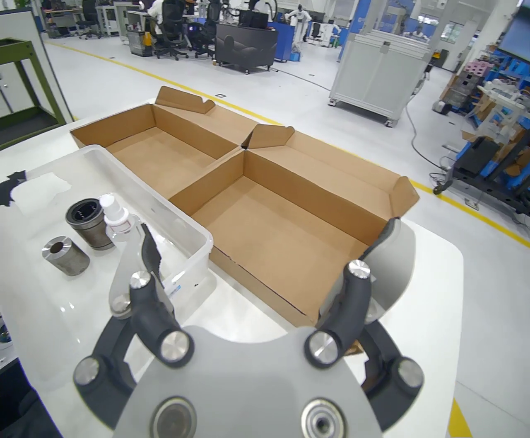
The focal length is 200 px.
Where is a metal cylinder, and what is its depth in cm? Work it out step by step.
Pixel: (59, 251)
Edges: (48, 241), (84, 270)
Size in the image = √((84 - 48)² + (270 - 241)²) = 46 px
Real size ≈ 6.3 cm
Depth = focal length × real size / size in the image = 200 × 6.3 / 46 = 27.4 cm
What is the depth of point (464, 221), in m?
1.497
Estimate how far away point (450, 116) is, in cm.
338.7
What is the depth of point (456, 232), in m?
1.402
